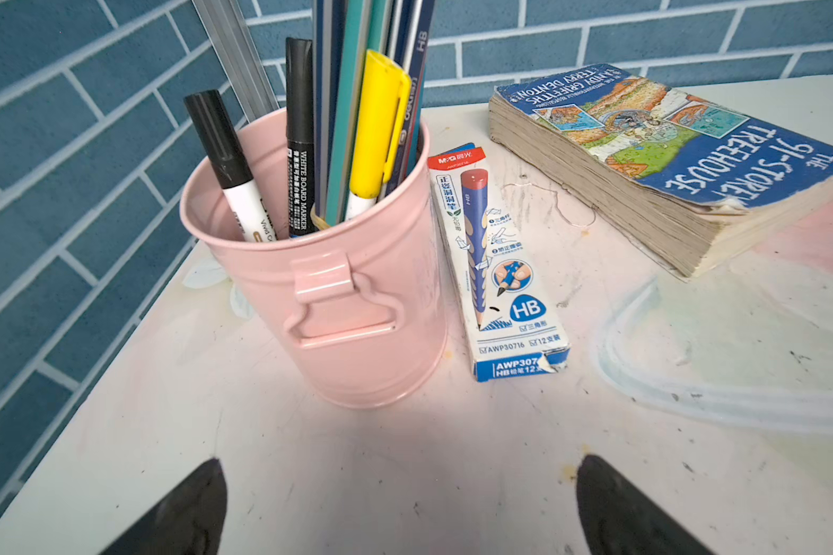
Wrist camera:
### What's the left-right, up-down, front-back correction to get the jaws on the book at x=696, y=176 (mm)? No need to be exact.
Right: 175 mm, up: 34 mm and forward: 146 mm.

### What's the left-right, up-down, front-back correction to get the jaws on the blue square at x=17, y=136 (mm)? No need to be exact.
Left: 257 mm, up: 49 mm and forward: 187 mm.

### What's the left-right, up-down, front-back correction to get the jaws on the pink pen cup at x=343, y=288 (mm)? No need to be exact.
Left: 19 mm, up: 28 mm and forward: 36 mm.

### Please report the left/right offset of the pencil box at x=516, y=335 from the gripper. In mm, please. No need to be exact.
Right: 60 mm.

### Going 100 mm along the direction the fingers point: short of the pencil box still? (Y/N)
N.

